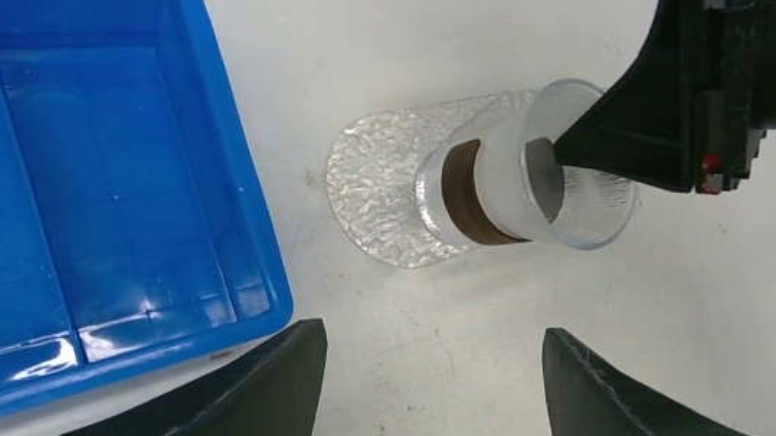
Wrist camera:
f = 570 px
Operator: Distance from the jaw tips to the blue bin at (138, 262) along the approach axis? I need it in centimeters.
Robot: 12.0
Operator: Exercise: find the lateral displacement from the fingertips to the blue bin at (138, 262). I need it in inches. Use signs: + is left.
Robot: 6.8
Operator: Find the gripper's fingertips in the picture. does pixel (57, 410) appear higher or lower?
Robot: lower
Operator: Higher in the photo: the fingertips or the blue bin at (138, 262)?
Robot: the blue bin at (138, 262)
